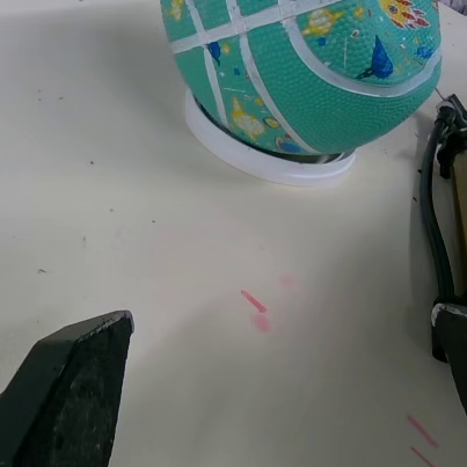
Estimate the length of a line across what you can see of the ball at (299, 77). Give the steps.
Actual size: about 12.6 cm
Opposite edges: (183, 77), (438, 77)
Apparent size = 438 - 183 = 255 px
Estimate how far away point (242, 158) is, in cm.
25.3
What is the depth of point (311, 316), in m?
0.20
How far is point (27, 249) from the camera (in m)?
0.18
